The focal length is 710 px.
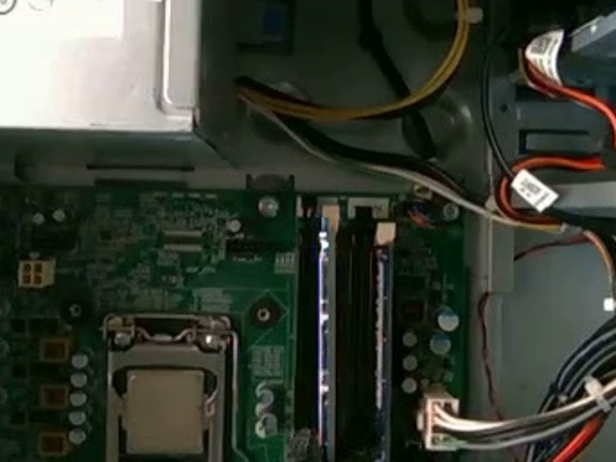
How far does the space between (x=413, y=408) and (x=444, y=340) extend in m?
0.029

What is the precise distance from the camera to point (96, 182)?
0.938 ft

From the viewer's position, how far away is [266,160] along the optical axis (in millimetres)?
296

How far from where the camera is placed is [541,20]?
9.06 inches

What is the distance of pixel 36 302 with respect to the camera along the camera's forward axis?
11.17 inches

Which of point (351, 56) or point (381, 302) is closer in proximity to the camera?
point (381, 302)

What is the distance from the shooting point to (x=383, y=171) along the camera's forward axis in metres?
0.287

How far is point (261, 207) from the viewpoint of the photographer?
28.5cm

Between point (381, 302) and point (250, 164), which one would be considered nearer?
point (381, 302)

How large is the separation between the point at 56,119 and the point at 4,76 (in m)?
0.014

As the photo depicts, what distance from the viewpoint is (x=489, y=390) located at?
28.9 centimetres

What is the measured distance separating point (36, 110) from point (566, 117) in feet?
0.734

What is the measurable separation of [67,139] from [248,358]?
5.69 inches

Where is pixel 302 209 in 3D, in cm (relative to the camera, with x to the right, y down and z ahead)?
(-0.2, -0.9, 28.8)

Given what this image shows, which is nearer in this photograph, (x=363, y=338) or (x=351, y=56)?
(x=363, y=338)

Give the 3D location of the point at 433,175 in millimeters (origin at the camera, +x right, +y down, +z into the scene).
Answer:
(50, -22, 284)

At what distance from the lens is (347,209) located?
286 mm

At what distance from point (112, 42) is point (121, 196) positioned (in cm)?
14.9

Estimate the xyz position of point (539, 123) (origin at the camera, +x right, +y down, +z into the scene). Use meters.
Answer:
(0.096, -0.045, 0.295)

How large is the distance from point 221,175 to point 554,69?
0.135 m

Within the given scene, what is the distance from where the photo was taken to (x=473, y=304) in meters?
0.300
